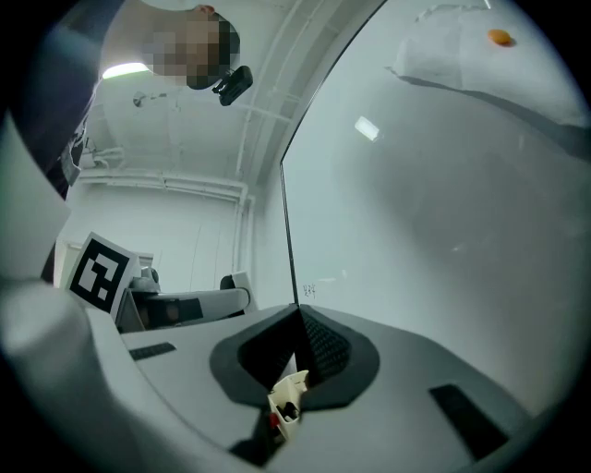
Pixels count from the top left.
Question: Given the point at (380,182) and the point at (268,149), return the one closer to the camera.
Answer: point at (380,182)

Question: Is the point at (371,206) nearer the camera than the point at (416,257) is? Return a boolean.
Answer: false

Question: Estimate the camera's range to the point at (412,277). In centimeters, please. Just the number.
Answer: 11.6

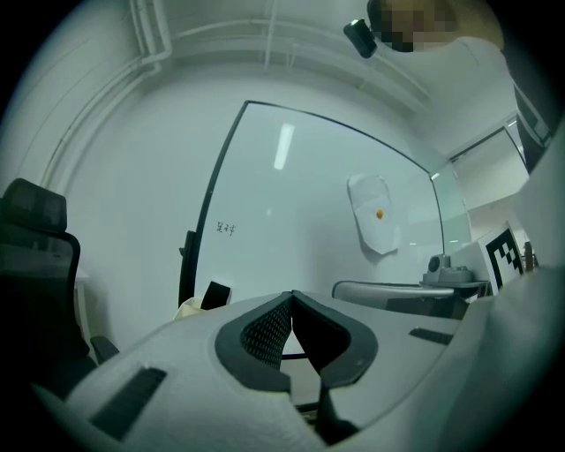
Question: Given the point at (355,244) and the point at (204,279), return the one closer to the camera.
Answer: point at (204,279)

Question: Is the point at (330,232) nearer the camera than the point at (401,214) is? Return a boolean.
Answer: true

Question: Estimate the camera's range to the point at (291,193). In centimeters, please. Just the number.
Answer: 38.0

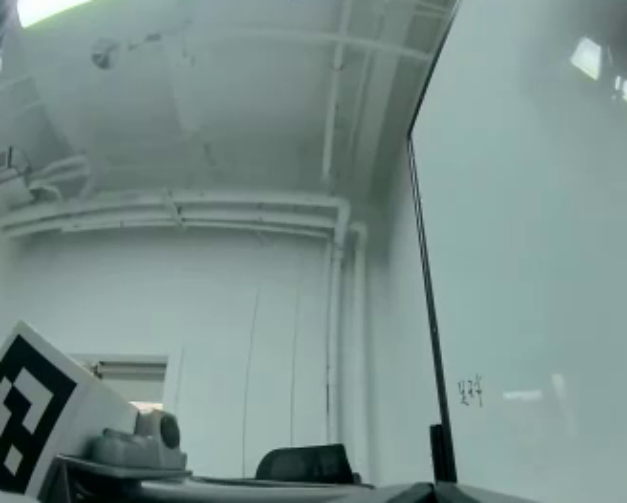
Question: Given the point at (511,402) and the point at (260,389), return the one closer to the camera.
Answer: point at (511,402)

Question: Is the point at (454,71) nearer the camera than the point at (171,393) is? Return a boolean.
Answer: true

Question: Estimate the camera's range to the point at (358,381). In centimeters, please. Just the number.
Answer: 173.4

